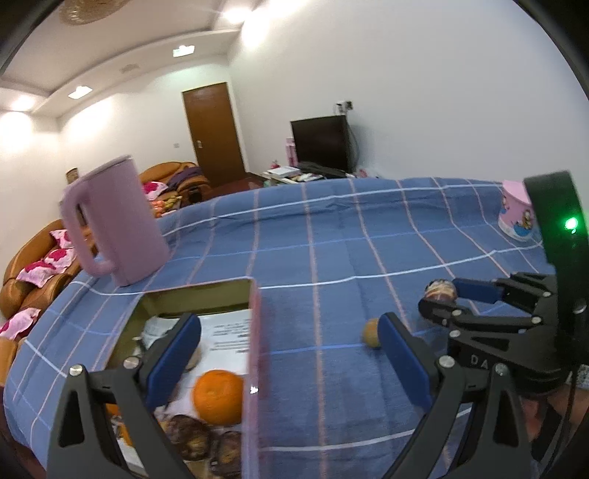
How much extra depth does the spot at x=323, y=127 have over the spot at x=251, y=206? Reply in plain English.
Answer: The spot at x=323, y=127 is 114.3 cm farther back.
